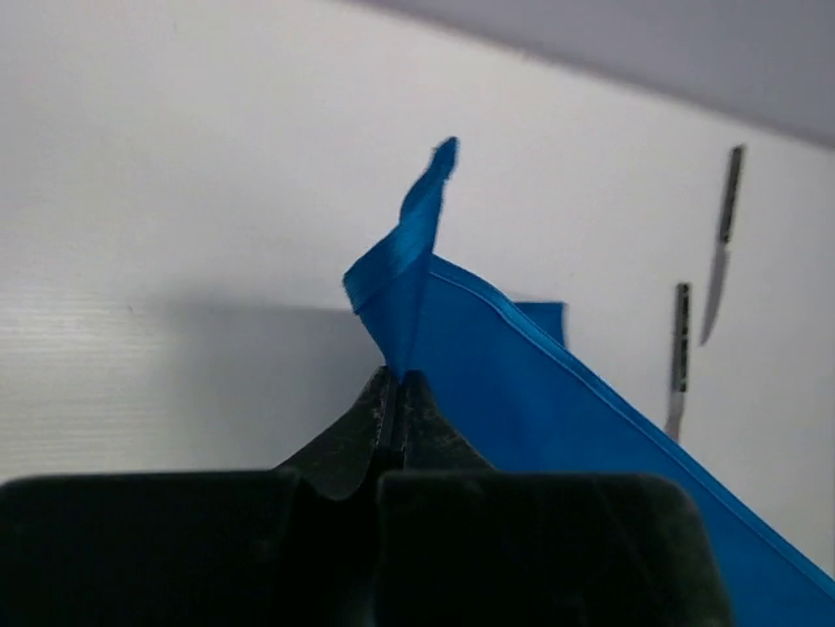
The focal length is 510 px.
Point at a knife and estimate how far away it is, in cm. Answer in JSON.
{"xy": [735, 169], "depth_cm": 57.3}
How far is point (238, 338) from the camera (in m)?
0.358
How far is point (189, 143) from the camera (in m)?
0.344
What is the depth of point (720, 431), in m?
0.571
